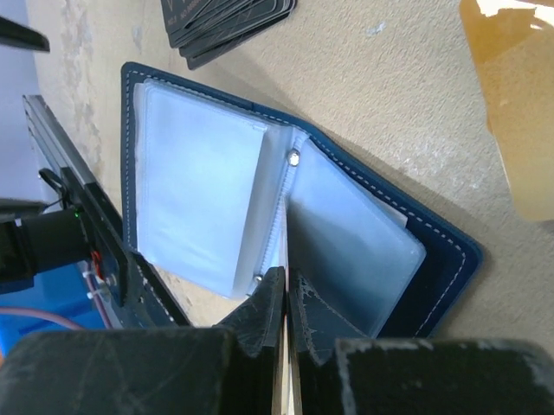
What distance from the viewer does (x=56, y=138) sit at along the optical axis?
0.51 meters

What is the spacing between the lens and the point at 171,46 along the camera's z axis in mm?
196

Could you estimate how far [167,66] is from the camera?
0.740 ft

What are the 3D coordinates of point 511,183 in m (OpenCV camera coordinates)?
(0.054, -0.005, 0.084)

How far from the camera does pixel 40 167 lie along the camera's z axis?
64.2cm

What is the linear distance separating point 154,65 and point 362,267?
0.619 feet

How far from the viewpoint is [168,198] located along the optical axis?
0.569 ft

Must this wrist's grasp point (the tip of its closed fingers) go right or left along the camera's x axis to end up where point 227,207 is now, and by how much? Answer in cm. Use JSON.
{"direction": "left", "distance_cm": 2.6}

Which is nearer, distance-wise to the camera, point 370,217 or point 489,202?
point 489,202

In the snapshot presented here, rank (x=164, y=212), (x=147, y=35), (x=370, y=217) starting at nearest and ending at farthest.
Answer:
(x=370, y=217), (x=164, y=212), (x=147, y=35)

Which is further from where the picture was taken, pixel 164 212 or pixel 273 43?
pixel 164 212

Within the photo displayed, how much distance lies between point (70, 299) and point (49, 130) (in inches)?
9.25

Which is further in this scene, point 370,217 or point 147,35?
point 147,35

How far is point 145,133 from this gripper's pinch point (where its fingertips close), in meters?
0.09

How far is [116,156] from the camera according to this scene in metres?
0.34

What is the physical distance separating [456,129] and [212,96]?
92 mm

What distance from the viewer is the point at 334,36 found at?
0.13 m

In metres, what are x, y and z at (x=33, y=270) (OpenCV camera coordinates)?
(-0.244, 0.063, 0.384)

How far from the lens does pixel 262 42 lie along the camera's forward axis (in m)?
0.16

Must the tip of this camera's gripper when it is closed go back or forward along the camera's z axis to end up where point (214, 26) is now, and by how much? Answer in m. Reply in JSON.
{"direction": "forward", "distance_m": 0.018}

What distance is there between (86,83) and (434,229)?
1.177 feet

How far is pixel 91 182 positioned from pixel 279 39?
0.36m

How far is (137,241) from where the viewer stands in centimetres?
19.7

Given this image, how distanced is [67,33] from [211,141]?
311 mm

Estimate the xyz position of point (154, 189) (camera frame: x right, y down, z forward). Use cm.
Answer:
(-5.6, -0.8, 17.4)

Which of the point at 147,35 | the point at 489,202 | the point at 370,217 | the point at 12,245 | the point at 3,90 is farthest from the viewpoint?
the point at 3,90

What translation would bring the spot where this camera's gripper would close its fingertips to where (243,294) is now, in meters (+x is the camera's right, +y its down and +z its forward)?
(-0.021, 0.016, 0.043)
